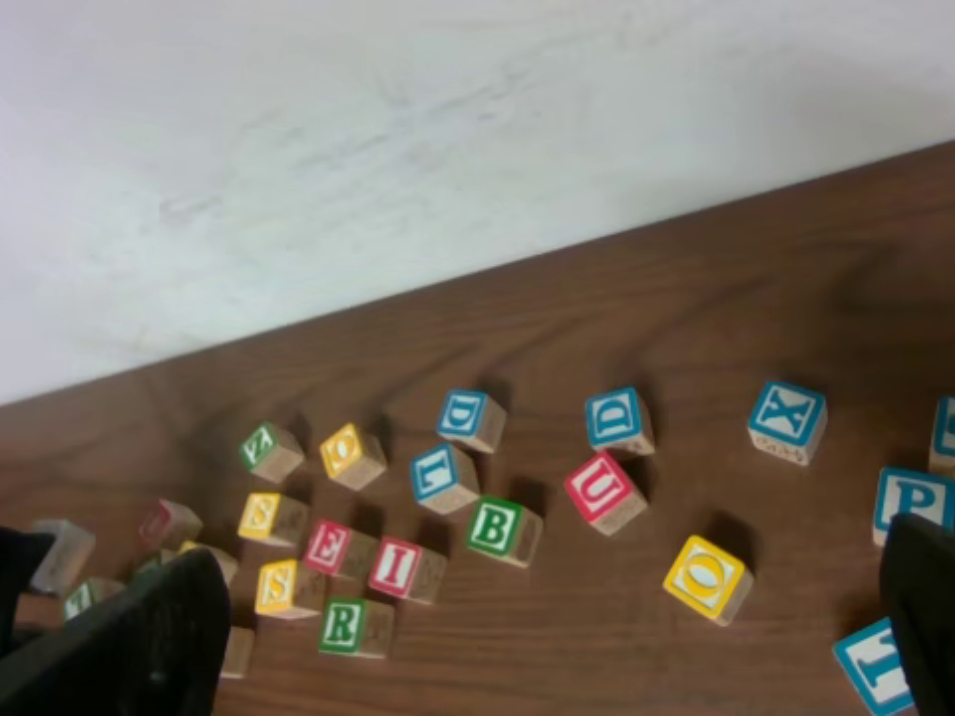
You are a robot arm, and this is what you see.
(1) If this photo were mirrored left-to-right, would the yellow block at (265, 500) then appear to the right of the cube at (790, 410)?
Solution: yes
(2) Would pushing the cube at (790, 410) to the left, as seen from the camera, move it toward the yellow block at (265, 500)?
Solution: yes
